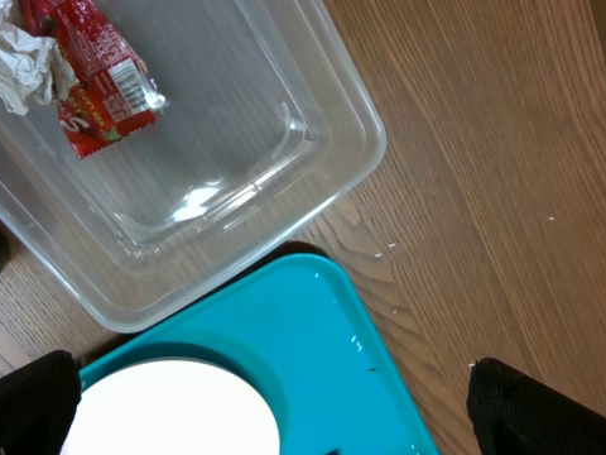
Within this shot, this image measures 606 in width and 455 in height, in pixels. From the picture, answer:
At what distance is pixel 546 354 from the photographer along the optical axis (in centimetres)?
44.5

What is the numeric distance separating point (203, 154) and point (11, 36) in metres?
0.134

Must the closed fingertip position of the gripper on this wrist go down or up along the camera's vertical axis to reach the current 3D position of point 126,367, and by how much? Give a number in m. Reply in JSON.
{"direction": "down", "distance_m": 0.076}

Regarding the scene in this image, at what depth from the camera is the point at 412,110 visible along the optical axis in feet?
1.111

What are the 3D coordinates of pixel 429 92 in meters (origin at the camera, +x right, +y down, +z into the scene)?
(0.102, -0.109, 0.339)

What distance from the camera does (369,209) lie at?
0.350m

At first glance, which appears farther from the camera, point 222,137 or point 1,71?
point 222,137

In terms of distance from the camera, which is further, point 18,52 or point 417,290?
point 417,290

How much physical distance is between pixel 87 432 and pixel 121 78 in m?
0.274

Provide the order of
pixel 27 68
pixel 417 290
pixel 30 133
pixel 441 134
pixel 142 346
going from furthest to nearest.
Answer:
1. pixel 417 290
2. pixel 441 134
3. pixel 142 346
4. pixel 30 133
5. pixel 27 68

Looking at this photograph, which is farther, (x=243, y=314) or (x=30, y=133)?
(x=243, y=314)

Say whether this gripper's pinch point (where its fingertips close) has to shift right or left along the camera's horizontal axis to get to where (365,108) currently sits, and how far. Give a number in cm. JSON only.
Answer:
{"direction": "right", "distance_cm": 3.9}

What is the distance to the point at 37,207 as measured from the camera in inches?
10.96

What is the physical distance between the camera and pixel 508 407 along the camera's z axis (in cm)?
8.3

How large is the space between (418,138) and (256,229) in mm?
153

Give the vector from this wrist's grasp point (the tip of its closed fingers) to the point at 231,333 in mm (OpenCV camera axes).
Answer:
(-53, 55, 247)

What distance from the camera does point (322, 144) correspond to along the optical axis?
32.2 cm

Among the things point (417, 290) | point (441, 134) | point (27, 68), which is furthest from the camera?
point (417, 290)

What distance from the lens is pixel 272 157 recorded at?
12.45 inches

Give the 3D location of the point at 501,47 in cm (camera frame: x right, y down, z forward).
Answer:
(16.2, -14.8, 34.6)

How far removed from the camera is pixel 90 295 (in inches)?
8.42

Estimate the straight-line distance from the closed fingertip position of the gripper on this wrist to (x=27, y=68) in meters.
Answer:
0.220

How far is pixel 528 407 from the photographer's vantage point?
77mm

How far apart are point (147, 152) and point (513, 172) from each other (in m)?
0.313

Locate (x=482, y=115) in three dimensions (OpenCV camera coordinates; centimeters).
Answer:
(15.1, -9.5, 35.7)

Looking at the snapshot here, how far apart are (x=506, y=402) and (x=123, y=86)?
0.883 feet

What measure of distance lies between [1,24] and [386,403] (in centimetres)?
42.1
